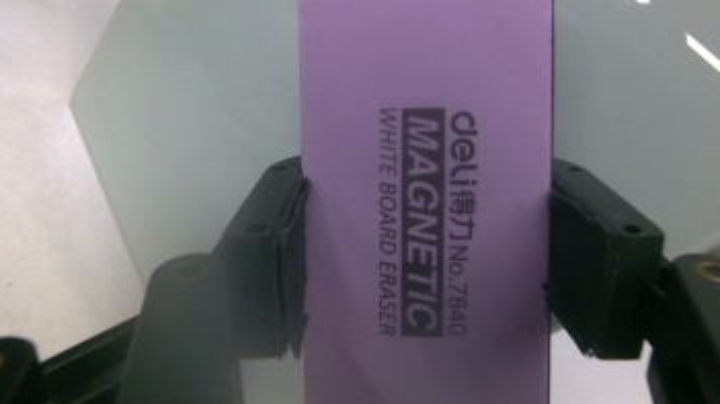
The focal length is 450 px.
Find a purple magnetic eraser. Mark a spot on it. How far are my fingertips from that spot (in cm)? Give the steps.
Where the fingertips would meet: pixel (416, 187), depth ≈ 11.2 cm
Purple magnetic eraser: pixel (425, 15), depth ≈ 8.1 cm
Ahead = object depth - fingertip depth = 8.1 - 11.2 = -3.1 cm
Right of the fingertips ≈ -0.1 cm
Down from the fingertips ≈ -3.3 cm
Straight-line distance = √(ahead² + right² + down²) = √((-3.1)² + (-0.1)² + (-3.3)²) = 4.5 cm
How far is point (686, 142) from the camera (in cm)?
9.9
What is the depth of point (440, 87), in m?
0.08
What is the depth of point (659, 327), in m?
0.06
